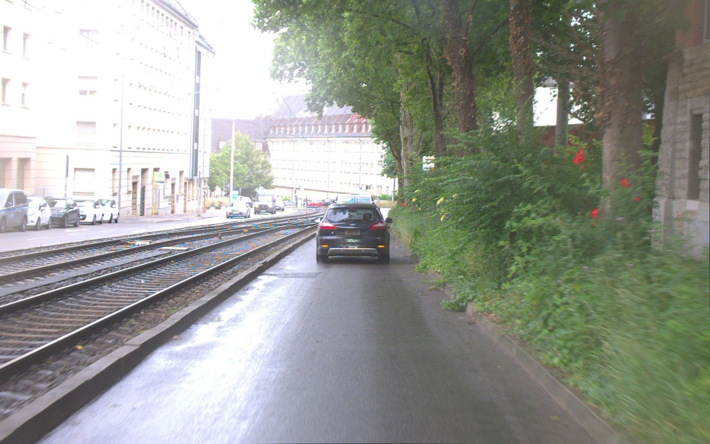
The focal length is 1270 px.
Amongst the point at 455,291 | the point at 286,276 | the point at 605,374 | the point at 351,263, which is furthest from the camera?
the point at 351,263

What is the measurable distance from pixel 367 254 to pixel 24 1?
43859 mm

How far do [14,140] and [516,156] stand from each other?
52.9 meters

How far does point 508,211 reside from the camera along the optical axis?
18869 millimetres

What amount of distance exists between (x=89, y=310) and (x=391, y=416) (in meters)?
10.00

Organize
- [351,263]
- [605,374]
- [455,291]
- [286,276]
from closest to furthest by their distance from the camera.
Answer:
[605,374] < [455,291] < [286,276] < [351,263]

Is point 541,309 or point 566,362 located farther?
point 541,309

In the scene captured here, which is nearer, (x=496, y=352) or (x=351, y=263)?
(x=496, y=352)

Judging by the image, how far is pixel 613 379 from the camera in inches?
354

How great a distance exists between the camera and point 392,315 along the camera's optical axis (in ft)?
56.3

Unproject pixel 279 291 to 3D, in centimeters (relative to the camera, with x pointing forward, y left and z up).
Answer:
(2127, 122, -124)

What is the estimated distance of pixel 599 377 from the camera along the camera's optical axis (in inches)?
386

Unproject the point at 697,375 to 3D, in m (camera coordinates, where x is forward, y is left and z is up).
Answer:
(6.84, -1.86, -0.85)

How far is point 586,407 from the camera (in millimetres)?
8931

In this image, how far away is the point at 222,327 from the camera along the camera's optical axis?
49.8 feet

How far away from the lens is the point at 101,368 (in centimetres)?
1168

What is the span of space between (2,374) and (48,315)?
515 cm

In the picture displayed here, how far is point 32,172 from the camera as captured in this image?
73.6 m

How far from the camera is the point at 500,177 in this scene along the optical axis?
19014 mm

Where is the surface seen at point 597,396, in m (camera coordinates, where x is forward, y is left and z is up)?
(8.73, -1.68, -1.22)

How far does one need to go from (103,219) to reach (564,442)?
63.0 metres

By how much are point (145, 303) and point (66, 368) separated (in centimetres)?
765
